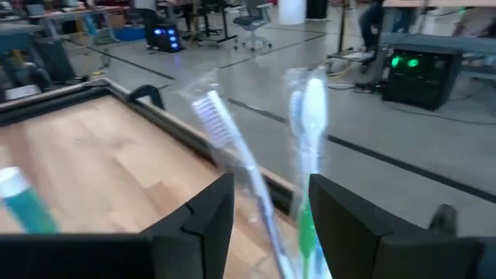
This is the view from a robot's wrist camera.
**Question:** you're the gripper. is the toothbrush near (214, 109) less than 0.03 m from your fingertips?
**Answer:** no

**Question:** How far forward along the approach axis does the small blue bottle sit relative to the gripper's fingertips?
**Answer:** Roughly 0.114 m ahead of the tips.

**Question:** Which way, up or down in its own camera frame, should the end effector shift to point directly at the small blue bottle?
**Answer:** Needs to go down.

**Question:** If you want to line up with the small blue bottle, is it a left or a right move?
**Answer:** From what I can see, left.

